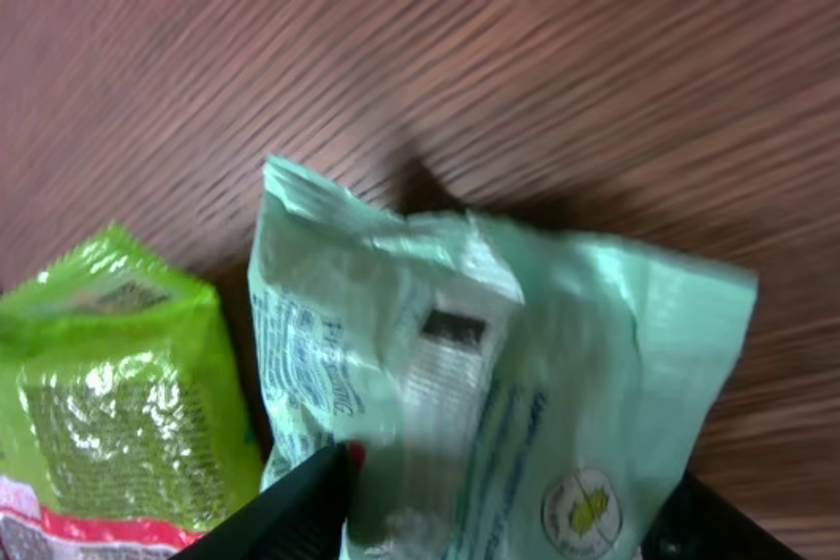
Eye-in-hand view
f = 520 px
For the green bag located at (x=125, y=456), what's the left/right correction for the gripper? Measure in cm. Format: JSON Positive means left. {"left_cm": 9.4}
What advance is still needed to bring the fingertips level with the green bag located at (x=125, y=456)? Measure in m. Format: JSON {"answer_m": 0.027}
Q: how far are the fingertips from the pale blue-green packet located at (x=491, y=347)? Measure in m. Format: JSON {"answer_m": 0.030}
